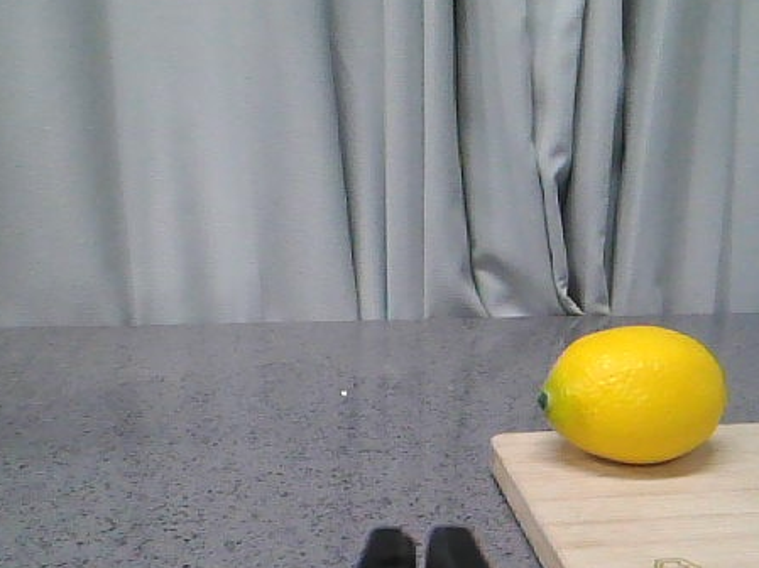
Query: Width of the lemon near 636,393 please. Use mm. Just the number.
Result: 86
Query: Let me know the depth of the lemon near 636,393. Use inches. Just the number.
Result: 14.5
